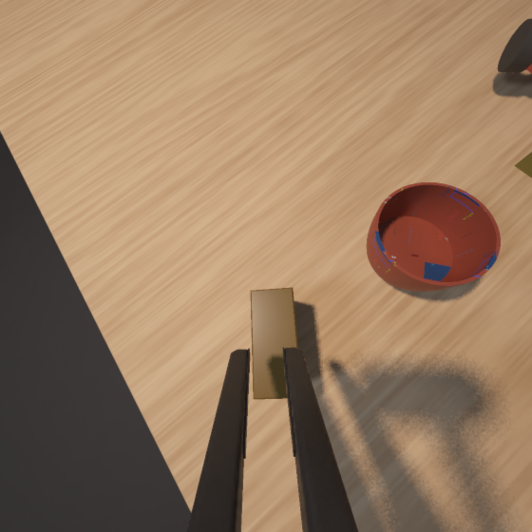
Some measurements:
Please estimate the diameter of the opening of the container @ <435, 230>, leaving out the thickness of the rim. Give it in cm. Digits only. 6.3
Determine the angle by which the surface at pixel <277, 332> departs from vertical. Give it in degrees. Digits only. 90
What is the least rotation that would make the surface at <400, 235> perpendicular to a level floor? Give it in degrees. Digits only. 90
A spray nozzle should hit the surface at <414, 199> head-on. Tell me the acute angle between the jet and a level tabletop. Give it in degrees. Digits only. 6
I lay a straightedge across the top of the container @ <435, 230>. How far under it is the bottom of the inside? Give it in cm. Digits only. 3.2
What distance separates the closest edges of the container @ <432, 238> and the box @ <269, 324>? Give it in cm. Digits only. 5.7
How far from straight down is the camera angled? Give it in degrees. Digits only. 20
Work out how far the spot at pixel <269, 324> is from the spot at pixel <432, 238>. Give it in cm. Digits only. 13.6
